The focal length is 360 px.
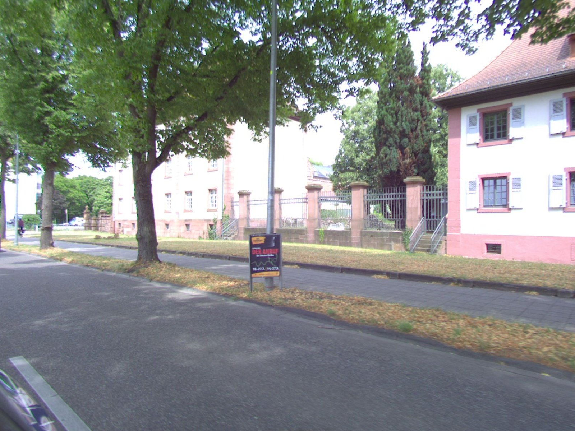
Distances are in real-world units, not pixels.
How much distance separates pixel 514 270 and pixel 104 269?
476 inches

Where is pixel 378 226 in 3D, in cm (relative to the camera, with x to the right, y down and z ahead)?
(599, 68, 2327)

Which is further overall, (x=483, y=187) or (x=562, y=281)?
(x=483, y=187)

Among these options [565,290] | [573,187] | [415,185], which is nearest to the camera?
[565,290]

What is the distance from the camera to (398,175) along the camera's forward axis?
743 inches

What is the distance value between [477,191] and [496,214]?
1.29 meters

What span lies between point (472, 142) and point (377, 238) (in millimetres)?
6571

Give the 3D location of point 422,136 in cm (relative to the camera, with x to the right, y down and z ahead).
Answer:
(719, -409, 1883)

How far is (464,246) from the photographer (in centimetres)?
1623

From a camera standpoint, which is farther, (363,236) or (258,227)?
(258,227)

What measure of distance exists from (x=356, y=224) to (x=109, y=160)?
53.8ft

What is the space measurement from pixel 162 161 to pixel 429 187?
13.3 m

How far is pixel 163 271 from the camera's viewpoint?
10.3 meters

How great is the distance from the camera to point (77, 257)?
54.0ft

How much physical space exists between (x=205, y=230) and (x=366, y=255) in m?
19.1

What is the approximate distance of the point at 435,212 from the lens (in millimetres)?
17522

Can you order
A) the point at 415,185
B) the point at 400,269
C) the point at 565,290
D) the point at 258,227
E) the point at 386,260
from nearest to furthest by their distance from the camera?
the point at 565,290 < the point at 400,269 < the point at 386,260 < the point at 415,185 < the point at 258,227

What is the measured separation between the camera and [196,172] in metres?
32.2

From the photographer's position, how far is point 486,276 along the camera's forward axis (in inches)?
329

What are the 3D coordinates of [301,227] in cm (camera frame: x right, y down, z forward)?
(112, 93, 2825)

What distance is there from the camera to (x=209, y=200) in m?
30.9

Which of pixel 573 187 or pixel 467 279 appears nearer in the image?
pixel 467 279

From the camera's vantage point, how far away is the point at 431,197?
1832 cm
